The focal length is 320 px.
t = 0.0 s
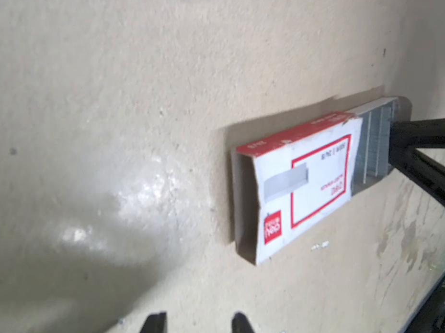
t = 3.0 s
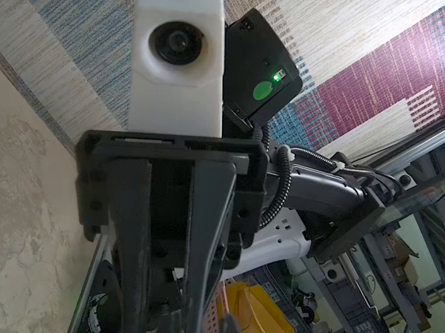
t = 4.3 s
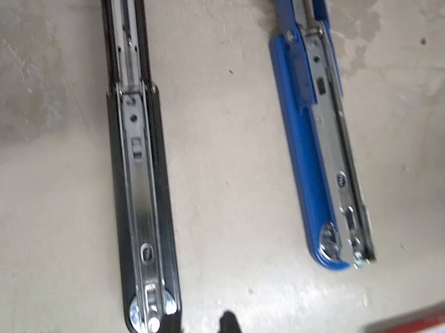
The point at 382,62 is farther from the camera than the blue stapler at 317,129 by 3.2 centimetres.
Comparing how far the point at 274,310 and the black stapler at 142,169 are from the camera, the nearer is the black stapler at 142,169.
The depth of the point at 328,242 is 22.4 centimetres.
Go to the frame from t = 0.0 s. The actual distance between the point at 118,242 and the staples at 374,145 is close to 13.3 centimetres.
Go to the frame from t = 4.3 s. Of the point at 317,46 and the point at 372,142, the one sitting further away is the point at 372,142.
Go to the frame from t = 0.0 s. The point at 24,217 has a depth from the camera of 7.7 centimetres.
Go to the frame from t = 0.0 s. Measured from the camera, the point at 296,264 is 16.4 centimetres away.
